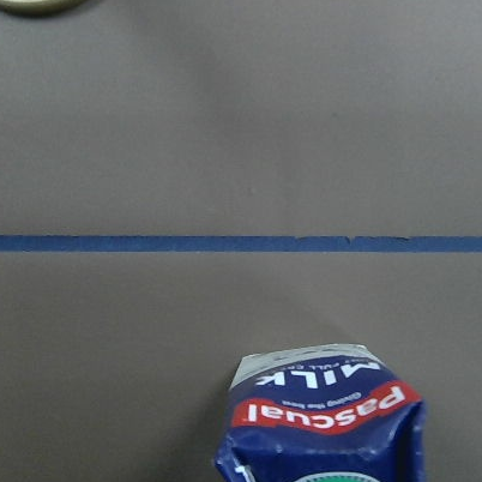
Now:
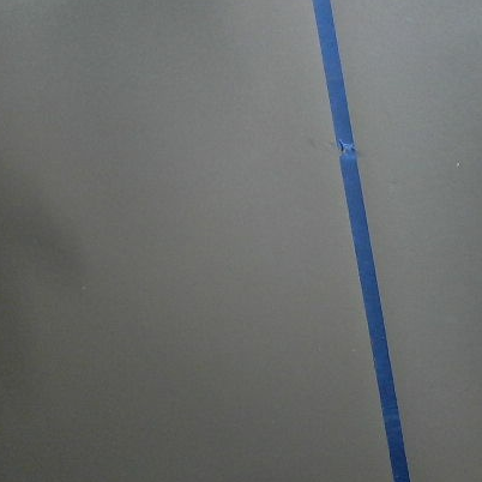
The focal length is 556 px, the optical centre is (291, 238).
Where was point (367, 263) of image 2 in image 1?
out of view
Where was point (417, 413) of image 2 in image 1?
out of view
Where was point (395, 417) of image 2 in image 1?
out of view
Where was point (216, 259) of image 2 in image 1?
out of view
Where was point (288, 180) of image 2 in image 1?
out of view
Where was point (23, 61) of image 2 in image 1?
out of view
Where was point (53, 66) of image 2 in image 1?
out of view
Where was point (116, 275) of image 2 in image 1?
out of view
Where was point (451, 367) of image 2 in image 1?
out of view
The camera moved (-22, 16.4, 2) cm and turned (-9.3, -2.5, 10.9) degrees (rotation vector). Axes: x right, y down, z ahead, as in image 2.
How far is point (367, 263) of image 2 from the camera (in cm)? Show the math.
In image 1: out of view, so can't triangulate
Estimated depth ≈ 34.0 cm
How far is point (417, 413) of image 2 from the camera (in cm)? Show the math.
In image 1: out of view, so can't triangulate
Estimated depth ≈ 34.8 cm
